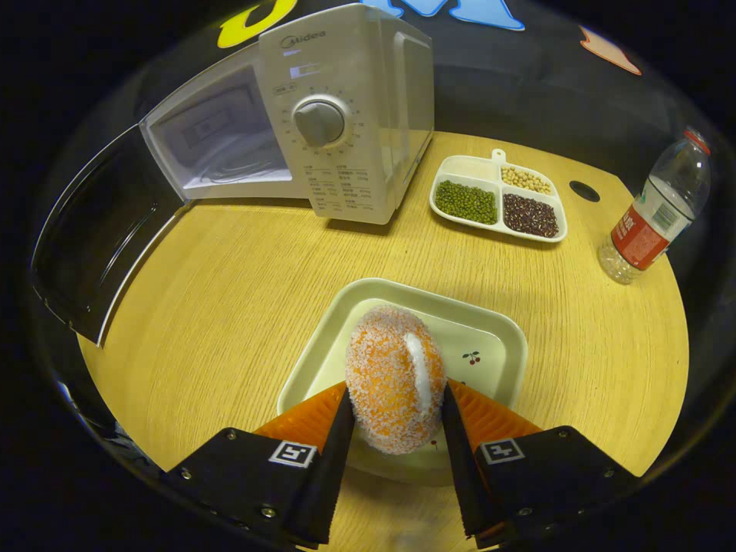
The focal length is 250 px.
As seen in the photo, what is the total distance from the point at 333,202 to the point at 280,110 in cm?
11.1

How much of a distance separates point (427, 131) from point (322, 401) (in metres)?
0.368

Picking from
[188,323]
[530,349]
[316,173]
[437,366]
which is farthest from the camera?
[188,323]

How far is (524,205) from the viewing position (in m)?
0.223

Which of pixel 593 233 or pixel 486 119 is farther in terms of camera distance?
pixel 486 119

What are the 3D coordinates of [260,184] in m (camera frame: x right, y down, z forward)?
(-0.137, -0.128, 0.266)

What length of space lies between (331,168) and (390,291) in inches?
4.94

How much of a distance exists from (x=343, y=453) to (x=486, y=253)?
211mm

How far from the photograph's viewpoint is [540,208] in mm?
217

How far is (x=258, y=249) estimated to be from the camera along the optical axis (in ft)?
0.855

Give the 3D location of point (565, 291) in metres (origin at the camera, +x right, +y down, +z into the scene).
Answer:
(0.179, 0.015, 0.170)

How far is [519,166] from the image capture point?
253mm

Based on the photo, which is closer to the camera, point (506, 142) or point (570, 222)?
point (570, 222)

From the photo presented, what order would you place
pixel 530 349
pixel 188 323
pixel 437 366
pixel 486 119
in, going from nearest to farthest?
pixel 437 366, pixel 530 349, pixel 188 323, pixel 486 119

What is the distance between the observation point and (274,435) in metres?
0.078

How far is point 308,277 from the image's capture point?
22.7 cm

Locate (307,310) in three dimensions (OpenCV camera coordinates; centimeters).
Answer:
(-5.3, 3.4, 20.6)

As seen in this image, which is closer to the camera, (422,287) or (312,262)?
(422,287)

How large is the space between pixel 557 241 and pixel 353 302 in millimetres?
222

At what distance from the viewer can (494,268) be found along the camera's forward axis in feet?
0.651

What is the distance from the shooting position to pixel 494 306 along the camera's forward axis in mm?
179

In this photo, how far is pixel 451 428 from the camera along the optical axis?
0.296 feet

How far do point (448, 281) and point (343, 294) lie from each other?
88 millimetres
